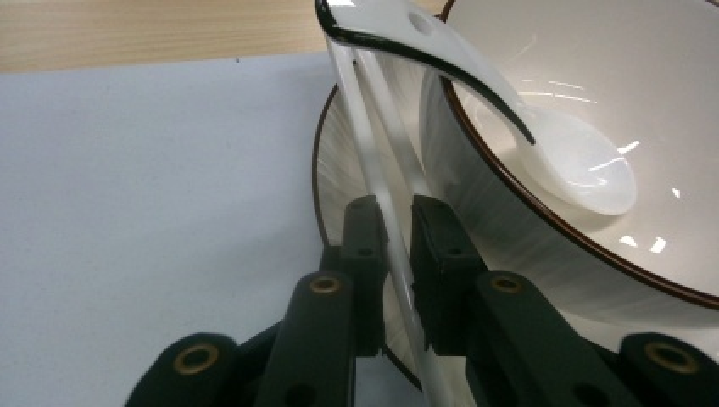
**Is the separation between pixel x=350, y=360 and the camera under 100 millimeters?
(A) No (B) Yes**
B

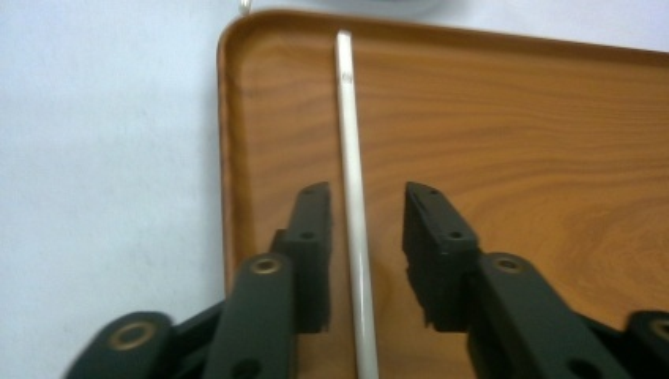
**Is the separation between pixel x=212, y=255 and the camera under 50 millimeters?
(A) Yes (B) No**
B

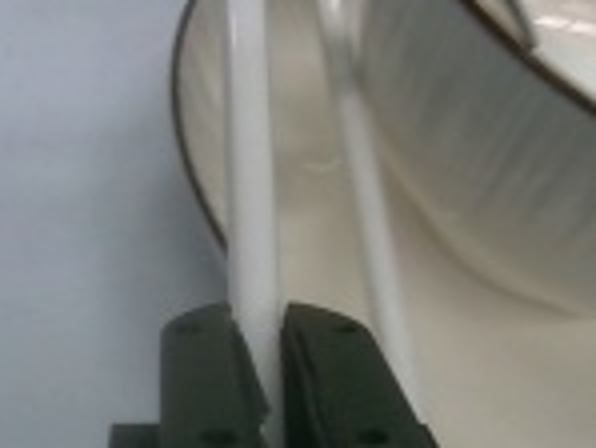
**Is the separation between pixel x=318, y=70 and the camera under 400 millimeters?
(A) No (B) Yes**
B

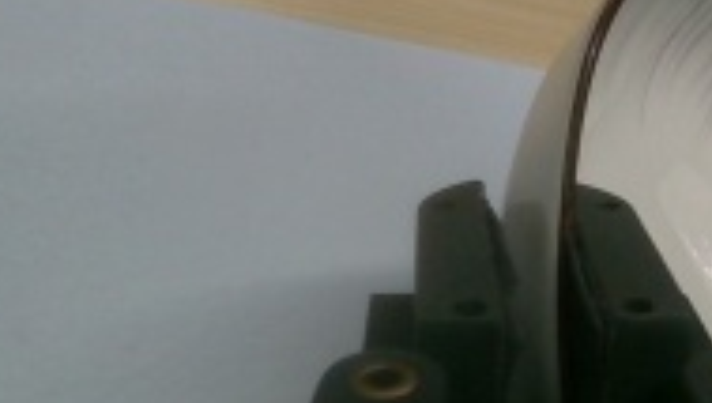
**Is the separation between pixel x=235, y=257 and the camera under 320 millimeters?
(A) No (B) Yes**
B

